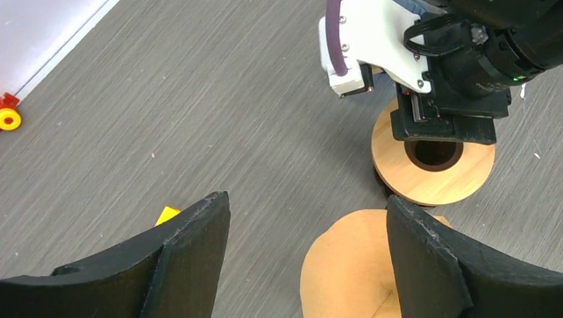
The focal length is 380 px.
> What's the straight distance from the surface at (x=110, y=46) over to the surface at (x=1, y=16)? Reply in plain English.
It comes to 12.5cm.
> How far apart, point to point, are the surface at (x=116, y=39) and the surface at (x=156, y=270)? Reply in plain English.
~56.0cm
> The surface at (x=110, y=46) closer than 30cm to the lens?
No
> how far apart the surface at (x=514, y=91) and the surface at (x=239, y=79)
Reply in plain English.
Best guess: 36.0cm.
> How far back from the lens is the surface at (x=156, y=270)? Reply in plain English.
I'd estimate 8.4cm.
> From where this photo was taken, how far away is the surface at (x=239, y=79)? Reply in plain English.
52.0cm or so.
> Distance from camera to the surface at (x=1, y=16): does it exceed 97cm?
No
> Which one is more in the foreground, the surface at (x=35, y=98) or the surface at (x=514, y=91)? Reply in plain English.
The surface at (x=514, y=91), by the look of it.
